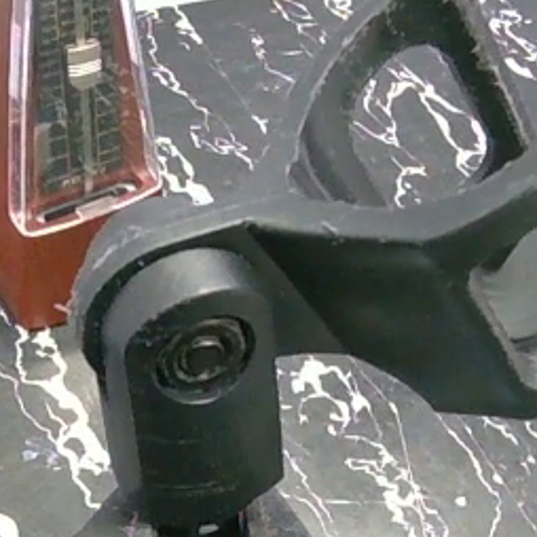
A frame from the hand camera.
If you swept your gaze across the photo from one side edge to the other, which edge, right or left, should you start from to reach the red-brown wooden metronome as late as possible?
=> right
Imagine showing someone this image flipped left-to-right; which object would they see farther right, the round black swivel joint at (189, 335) or the red-brown wooden metronome?
=> the red-brown wooden metronome
Towing the round black swivel joint and the red-brown wooden metronome away from the lens together, is the round black swivel joint the trailing one?
=> yes
Assuming they are the same real size, which would fill more of this camera's frame, the round black swivel joint or the red-brown wooden metronome?
=> the round black swivel joint
